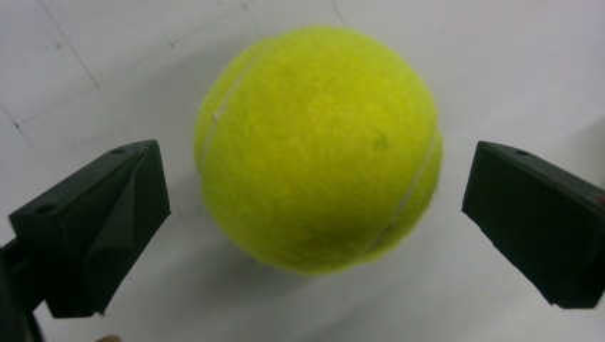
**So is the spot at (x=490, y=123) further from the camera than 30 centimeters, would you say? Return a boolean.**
false

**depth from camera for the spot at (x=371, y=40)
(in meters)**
around 0.120 meters

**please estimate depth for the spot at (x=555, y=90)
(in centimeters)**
around 13.6 centimeters

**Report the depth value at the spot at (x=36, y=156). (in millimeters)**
around 108 millimeters

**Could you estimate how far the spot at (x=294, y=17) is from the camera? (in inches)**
around 4.5 inches

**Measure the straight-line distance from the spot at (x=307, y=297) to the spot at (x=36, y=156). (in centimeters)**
around 11.4 centimeters

